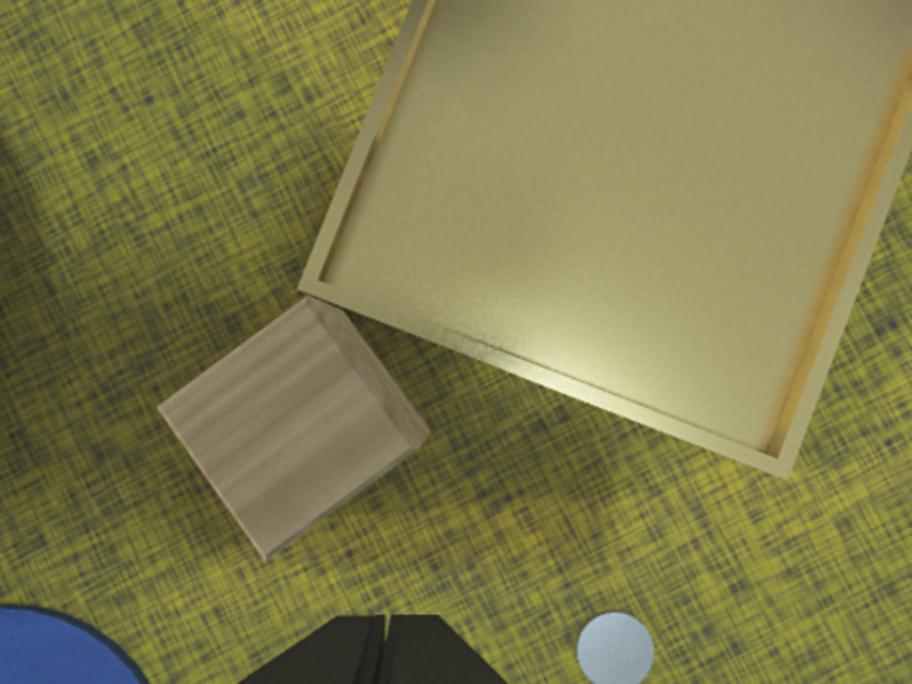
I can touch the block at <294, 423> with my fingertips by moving 2.3 centimetres left, 4.7 centimetres up and 1.7 centimetres forward.
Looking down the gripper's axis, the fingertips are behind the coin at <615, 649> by 5.3 centimetres.
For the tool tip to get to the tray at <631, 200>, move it 6.8 centimetres right, 10.9 centimetres up and 5.5 centimetres forward.
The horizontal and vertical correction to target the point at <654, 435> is 7.5 centimetres right and 3.9 centimetres up.
